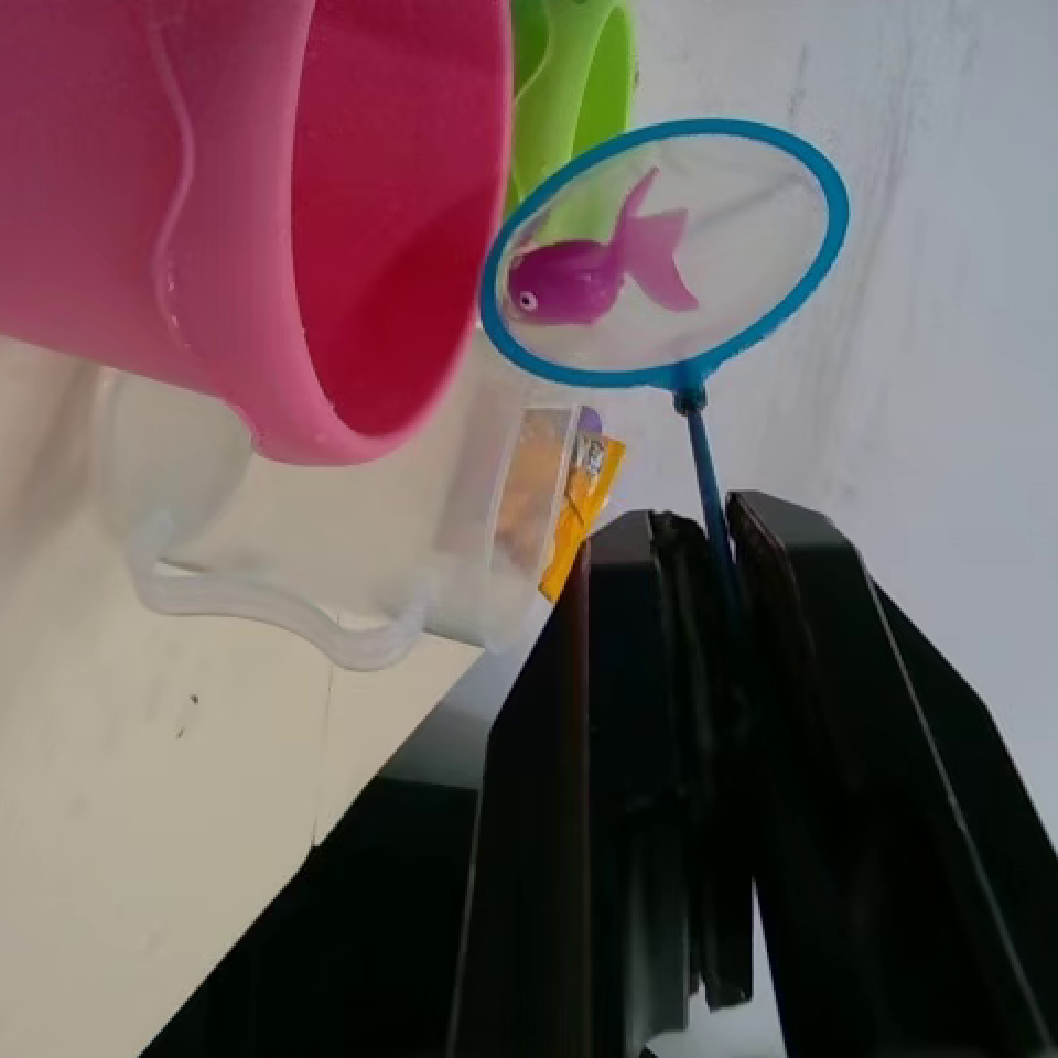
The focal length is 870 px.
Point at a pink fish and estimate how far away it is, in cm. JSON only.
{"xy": [569, 281], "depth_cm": 17.4}
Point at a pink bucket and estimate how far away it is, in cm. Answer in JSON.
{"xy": [236, 199], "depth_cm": 10.8}
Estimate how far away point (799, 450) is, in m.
0.733
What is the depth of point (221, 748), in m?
0.281
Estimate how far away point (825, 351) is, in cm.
70.8
